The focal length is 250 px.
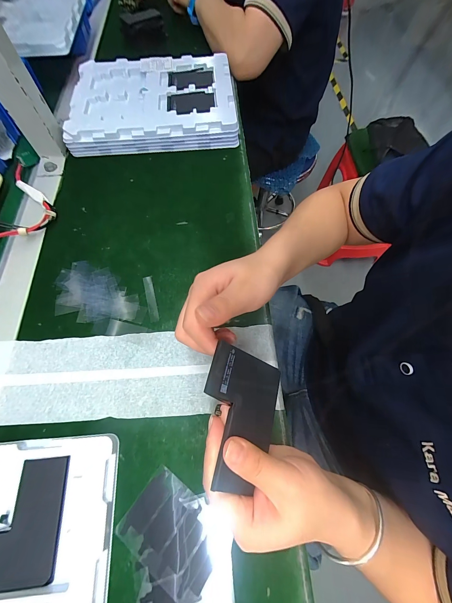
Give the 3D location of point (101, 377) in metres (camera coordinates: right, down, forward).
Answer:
(-0.136, 0.084, 0.277)

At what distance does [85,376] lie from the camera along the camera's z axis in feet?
0.908

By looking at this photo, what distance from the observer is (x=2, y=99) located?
0.332 metres

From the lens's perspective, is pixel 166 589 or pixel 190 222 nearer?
pixel 166 589

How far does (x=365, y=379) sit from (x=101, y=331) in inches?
12.05

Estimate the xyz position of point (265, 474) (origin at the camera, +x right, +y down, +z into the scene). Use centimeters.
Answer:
(2.5, 11.0, 16.0)

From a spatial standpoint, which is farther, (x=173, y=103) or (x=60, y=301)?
(x=173, y=103)

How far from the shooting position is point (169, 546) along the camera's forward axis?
21.7cm

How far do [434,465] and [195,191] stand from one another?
0.412 metres

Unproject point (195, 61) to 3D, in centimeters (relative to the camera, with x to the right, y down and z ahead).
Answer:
(-5.4, -43.3, 45.4)

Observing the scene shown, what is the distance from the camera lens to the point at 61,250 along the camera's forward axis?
1.115ft

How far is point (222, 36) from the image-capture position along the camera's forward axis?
0.486 m

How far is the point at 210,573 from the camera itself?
0.689ft

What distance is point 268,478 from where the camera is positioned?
160mm

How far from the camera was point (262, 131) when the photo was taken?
28.54 inches

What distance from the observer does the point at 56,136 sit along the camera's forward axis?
1.260 feet

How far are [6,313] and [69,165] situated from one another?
0.261 m

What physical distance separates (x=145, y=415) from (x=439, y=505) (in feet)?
0.852

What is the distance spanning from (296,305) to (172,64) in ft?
1.694

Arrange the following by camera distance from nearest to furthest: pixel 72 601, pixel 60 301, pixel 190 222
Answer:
pixel 72 601 < pixel 60 301 < pixel 190 222

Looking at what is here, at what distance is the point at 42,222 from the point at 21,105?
0.521 ft

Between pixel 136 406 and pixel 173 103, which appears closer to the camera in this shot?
pixel 136 406

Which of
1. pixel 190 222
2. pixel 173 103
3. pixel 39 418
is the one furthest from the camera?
pixel 173 103
